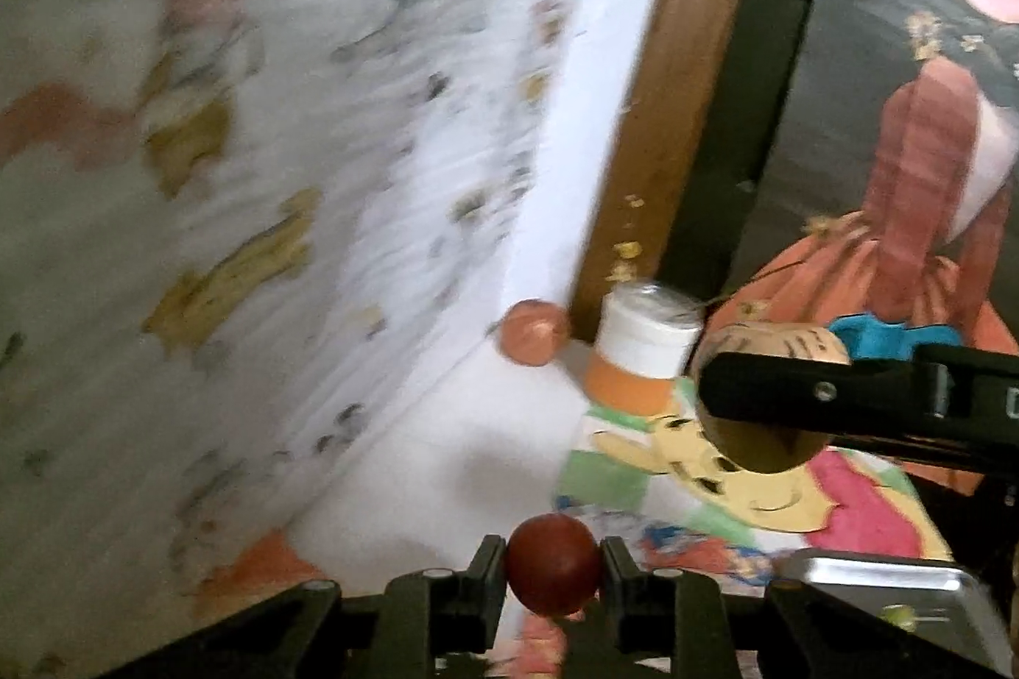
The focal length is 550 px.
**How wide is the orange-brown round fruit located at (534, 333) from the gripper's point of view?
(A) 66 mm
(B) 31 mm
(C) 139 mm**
A

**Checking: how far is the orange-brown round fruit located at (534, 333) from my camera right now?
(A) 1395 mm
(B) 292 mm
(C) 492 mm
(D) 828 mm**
C

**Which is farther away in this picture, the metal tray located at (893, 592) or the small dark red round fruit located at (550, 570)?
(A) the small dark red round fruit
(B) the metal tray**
B

